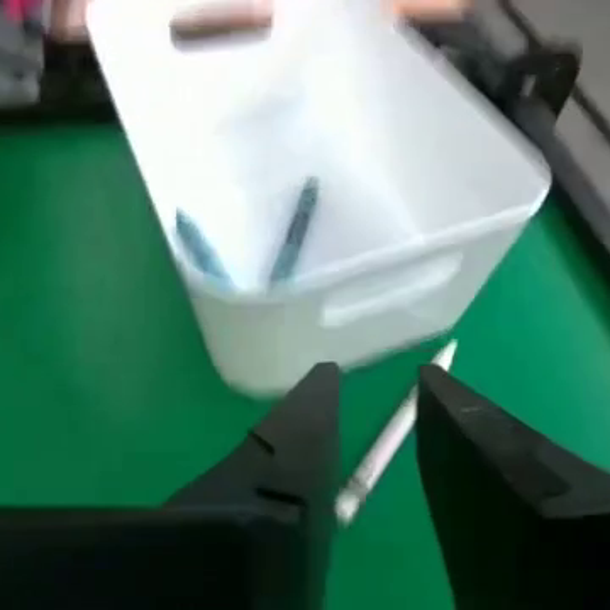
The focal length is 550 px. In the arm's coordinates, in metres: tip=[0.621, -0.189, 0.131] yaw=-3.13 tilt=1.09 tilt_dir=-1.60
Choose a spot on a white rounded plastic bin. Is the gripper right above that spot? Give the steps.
White rounded plastic bin: at (365, 305)
Spot straight below the gripper: (339, 566)
Gap right in the image ≈ 0.005 m
Gap up in the image ≈ 0.072 m
Image right, in the arm's axes = (cos(yaw), sin(yaw)) = (cos(-3.13), sin(-3.13)) = (-1.000, -0.012)
Image up, in the arm's axes = (-sin(yaw), cos(yaw)) = (0.012, -1.000)
Move = gap right × image right + gap up × image up = 0.005 × (-1.000, -0.012) + 0.072 × (0.012, -1.000) = (-0.004, -0.072) m
New position = tip + move = (0.621, -0.189) + (-0.004, -0.072) = (0.617, -0.261) m
Distance to move = √((-0.004)² + (-0.072)²) = 0.072 m
Lined up (within 0.02 m)? 0.072 ≥ 0.02, so no
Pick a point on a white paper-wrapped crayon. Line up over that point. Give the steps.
White paper-wrapped crayon: at (388, 444)
Spot straight below the gripper: (339, 566)
Gap right in the image ≈ 0.020 m
Gap up in the image ≈ 0.045 m
Image right, in the arm's axes = (cos(yaw), sin(yaw)) = (cos(-3.13), sin(-3.13)) = (-1.000, -0.012)
Image up, in the arm's axes = (-sin(yaw), cos(yaw)) = (0.012, -1.000)
Move = gap right × image right + gap up × image up = 0.020 × (-1.000, -0.012) + 0.045 × (0.012, -1.000) = (-0.019, -0.045) m
New position = tip + move = (0.621, -0.189) + (-0.019, -0.045) = (0.602, -0.234) m
Distance to move = √((-0.019)² + (-0.045)²) = 0.049 m
Lined up before moving (within 0.02 m)? 0.049 ≥ 0.02, so no
